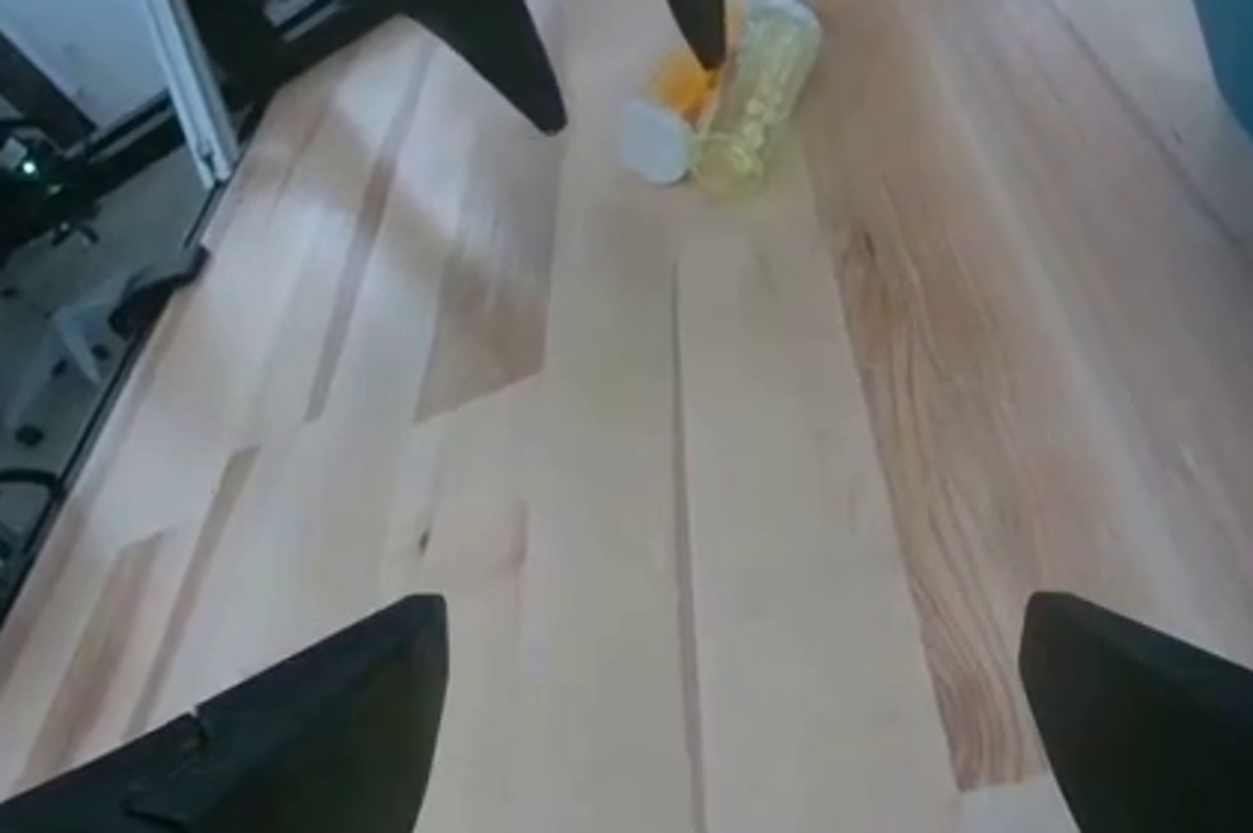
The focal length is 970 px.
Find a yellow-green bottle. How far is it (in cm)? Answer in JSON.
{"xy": [778, 46], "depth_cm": 29.3}
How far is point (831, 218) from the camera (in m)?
0.257
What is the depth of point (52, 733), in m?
0.292
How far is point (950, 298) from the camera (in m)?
0.217
